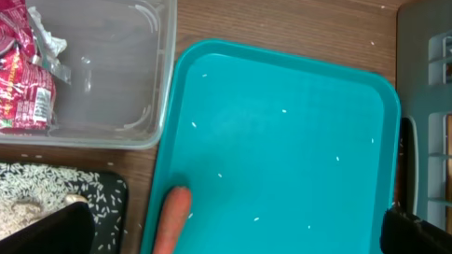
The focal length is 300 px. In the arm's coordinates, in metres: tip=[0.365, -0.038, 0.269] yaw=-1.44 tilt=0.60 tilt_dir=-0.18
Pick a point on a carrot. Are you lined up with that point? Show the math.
Carrot: pixel (178, 200)
Going straight down, the gripper lands at: (189, 163)
Gap right in the picture ≈ -0.012 m
Gap up in the picture ≈ -0.038 m
Picture right, in the arm's axes = (cos(yaw), sin(yaw)) = (cos(-1.44), sin(-1.44)) = (0.130, -0.991)
Picture up, in the arm's axes = (-sin(yaw), cos(yaw)) = (0.991, 0.130)
Move = gap right × picture right + gap up × picture up = -0.012 × (0.130, -0.991) + (-0.038) × (0.991, 0.130) = (-0.039, 0.007) m
New position = tip + move = (0.365, -0.038) + (-0.039, 0.007) = (0.326, -0.031) m
Distance to move = √((-0.039)² + 0.007²) = 0.040 m
Lined up (within 0.02 m)? 0.040 ≥ 0.02, so no
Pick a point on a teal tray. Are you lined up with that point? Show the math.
Teal tray: pixel (278, 147)
Going straight down, the gripper lands at: (189, 163)
Gap right in the picture ≈ 0.111 m
Gap up in the picture ≈ 0.021 m
Picture right, in the arm's axes = (cos(yaw), sin(yaw)) = (cos(-1.44), sin(-1.44)) = (0.130, -0.991)
Picture up, in the arm's axes = (-sin(yaw), cos(yaw)) = (0.991, 0.130)
Move = gap right × picture right + gap up × picture up = 0.111 × (0.130, -0.991) + 0.021 × (0.991, 0.130) = (0.035, -0.107) m
New position = tip + move = (0.365, -0.038) + (0.035, -0.107) = (0.400, -0.145) m
Distance to move = √(0.035² + (-0.107)²) = 0.113 m
Lined up (within 0.02 m)? 0.113 ≥ 0.02, so no
